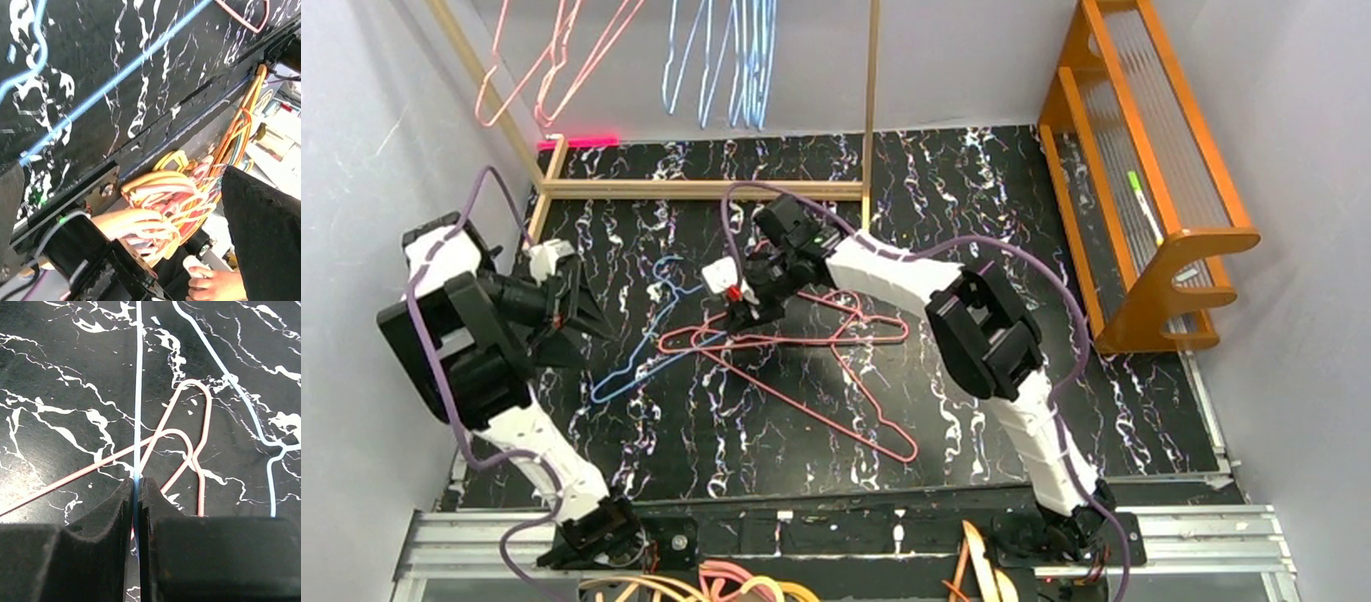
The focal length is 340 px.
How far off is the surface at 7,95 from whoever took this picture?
0.211 meters.
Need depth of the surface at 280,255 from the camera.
0.097 meters.
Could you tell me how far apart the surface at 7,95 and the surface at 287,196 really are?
0.176 meters.
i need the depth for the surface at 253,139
1.071 meters.
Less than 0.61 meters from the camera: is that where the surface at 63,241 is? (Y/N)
Y.
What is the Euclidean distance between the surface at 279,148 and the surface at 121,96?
0.841 meters.
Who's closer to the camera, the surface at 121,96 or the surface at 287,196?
The surface at 287,196.
